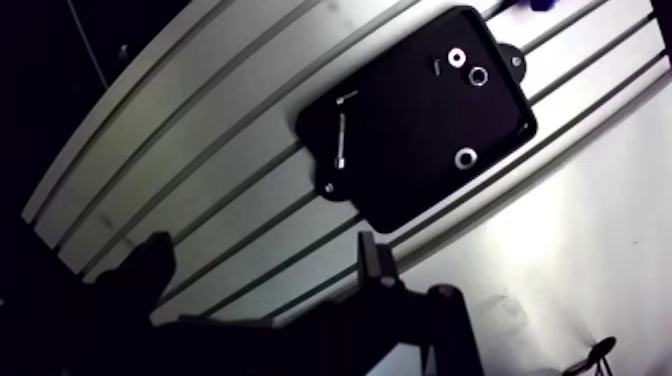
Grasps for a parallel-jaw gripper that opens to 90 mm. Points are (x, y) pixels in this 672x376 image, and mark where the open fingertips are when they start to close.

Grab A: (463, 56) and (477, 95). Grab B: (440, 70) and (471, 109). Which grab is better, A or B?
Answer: A

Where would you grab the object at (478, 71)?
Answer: [[467, 95], [480, 56]]

